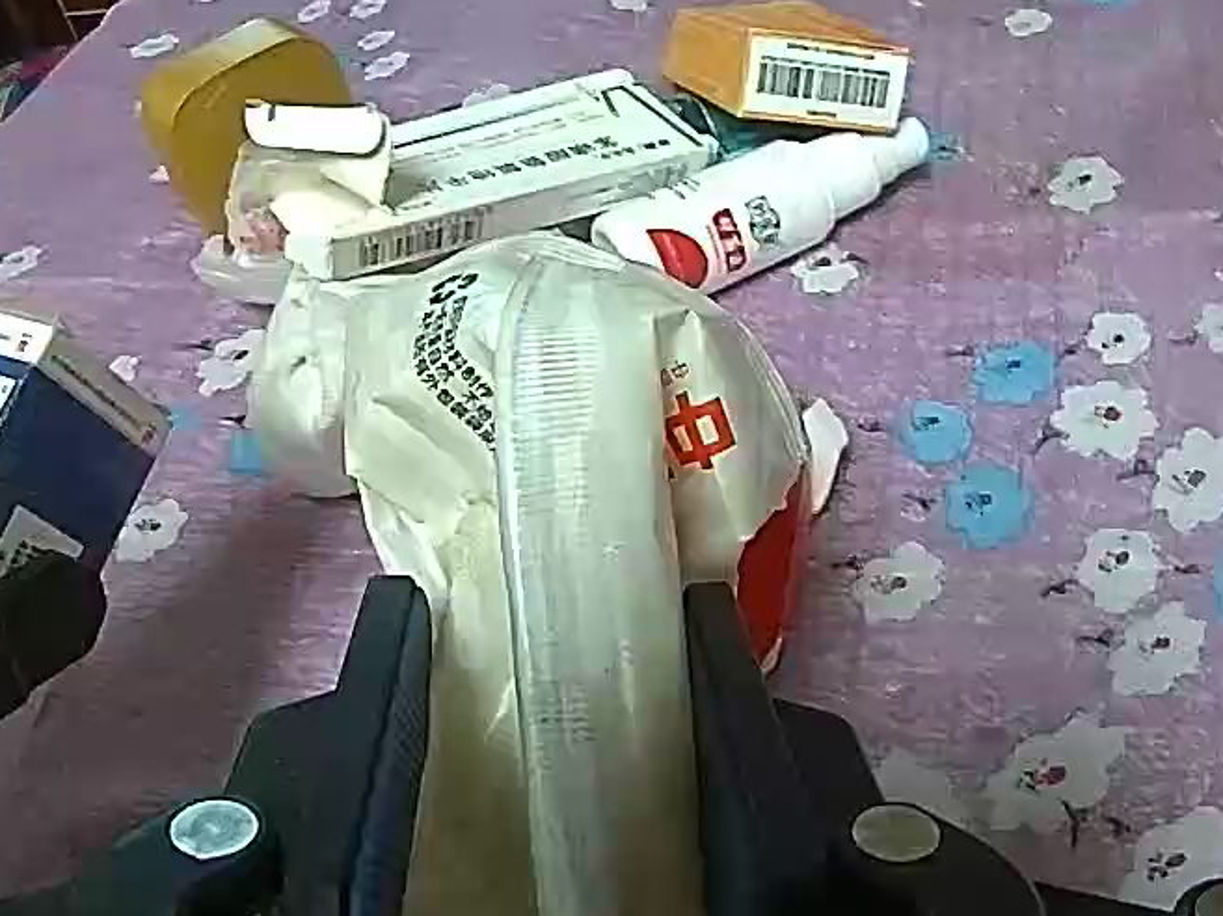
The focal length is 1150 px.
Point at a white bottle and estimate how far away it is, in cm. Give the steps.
Location: (769, 202)
Opposite edges: (746, 152), (790, 257)
Span in pixels = sqrt((790 - 746)^2 + (257 - 152)^2) = 114 px
Physical span ≈ 3.0 cm
Distance from the camera = focal length * physical span / span in pixels = 1150 * 3.0 / 114 = 30.3 cm
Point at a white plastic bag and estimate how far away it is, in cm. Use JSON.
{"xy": [563, 438], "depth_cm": 12.2}
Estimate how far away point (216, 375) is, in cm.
32.8
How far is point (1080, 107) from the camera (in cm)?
33.1
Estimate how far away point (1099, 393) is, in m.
0.24
